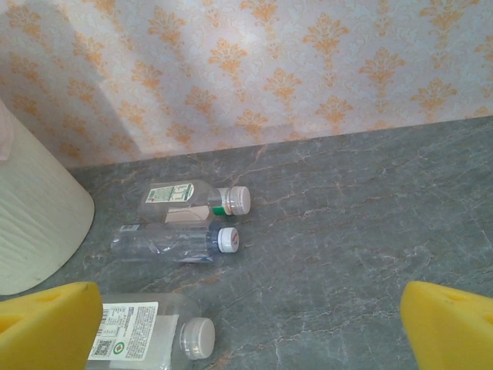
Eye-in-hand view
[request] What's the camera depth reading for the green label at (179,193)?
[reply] 17.2 inches.
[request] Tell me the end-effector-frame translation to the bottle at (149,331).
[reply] Left 4.3 inches; down 8.4 inches; forward 6.0 inches.
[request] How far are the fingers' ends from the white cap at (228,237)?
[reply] 11.5 inches.
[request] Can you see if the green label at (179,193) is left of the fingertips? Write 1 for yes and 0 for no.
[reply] 1
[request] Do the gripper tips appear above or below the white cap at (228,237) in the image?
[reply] Below.
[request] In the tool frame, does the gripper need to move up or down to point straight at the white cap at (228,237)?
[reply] Down.
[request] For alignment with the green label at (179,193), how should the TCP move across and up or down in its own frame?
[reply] Left 4.0 inches; down 5.2 inches.
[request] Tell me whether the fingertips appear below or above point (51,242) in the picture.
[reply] Below.
